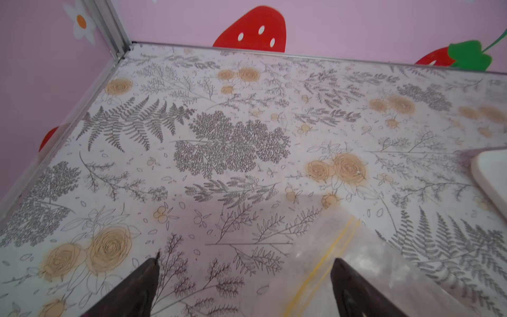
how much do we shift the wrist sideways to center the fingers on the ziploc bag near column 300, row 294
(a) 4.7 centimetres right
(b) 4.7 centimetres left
(a) 4.7 centimetres right
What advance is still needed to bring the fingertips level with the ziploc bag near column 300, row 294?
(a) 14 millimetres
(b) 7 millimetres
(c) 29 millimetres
(c) 29 millimetres
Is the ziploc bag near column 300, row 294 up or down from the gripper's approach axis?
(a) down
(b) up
(a) down
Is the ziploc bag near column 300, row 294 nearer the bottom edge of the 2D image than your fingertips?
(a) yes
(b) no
(a) yes
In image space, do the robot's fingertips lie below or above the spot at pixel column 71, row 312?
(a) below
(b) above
(b) above
